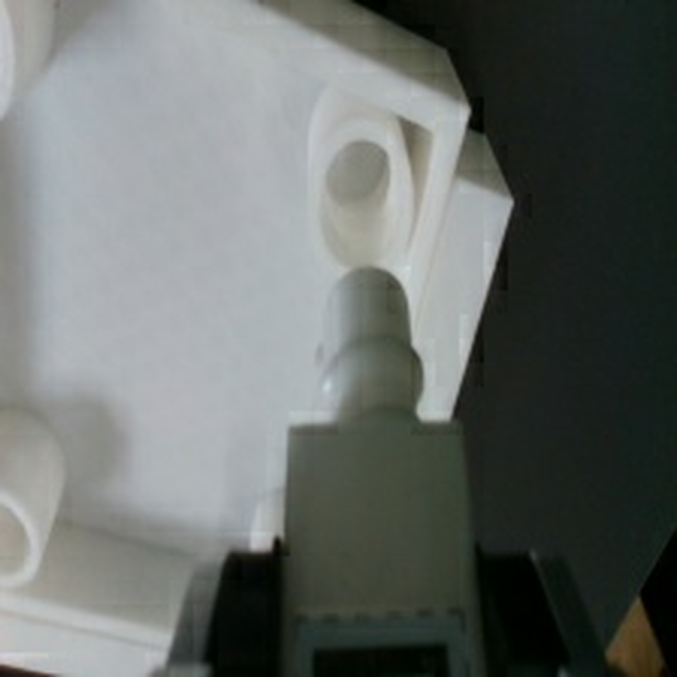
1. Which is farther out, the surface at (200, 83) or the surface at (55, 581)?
Of the surface at (200, 83) and the surface at (55, 581), the one sitting further away is the surface at (55, 581).
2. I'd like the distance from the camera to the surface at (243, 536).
From where the picture was taken, the surface at (243, 536) is about 228 millimeters away.
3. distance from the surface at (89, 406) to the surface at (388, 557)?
The Euclidean distance from the surface at (89, 406) to the surface at (388, 557) measures 168 millimeters.
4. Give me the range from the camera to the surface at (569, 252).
The estimated depth of the surface at (569, 252) from the camera is 190 millimeters.
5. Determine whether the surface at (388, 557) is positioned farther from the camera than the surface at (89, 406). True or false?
False
